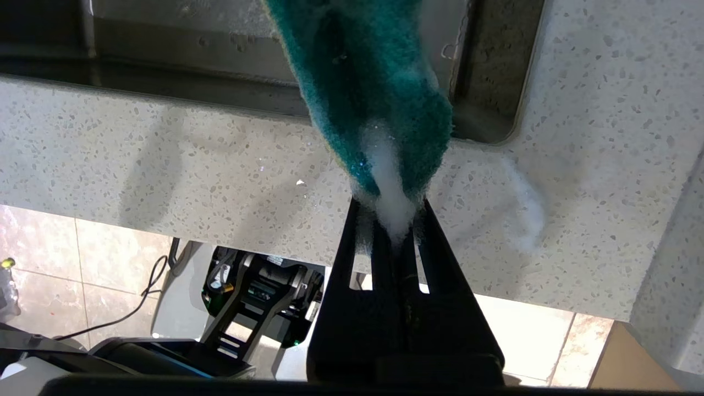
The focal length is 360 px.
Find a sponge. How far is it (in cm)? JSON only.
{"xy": [377, 103], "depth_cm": 8.8}
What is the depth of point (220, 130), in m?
0.24
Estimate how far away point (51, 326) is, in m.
1.54
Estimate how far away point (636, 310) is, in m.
0.23
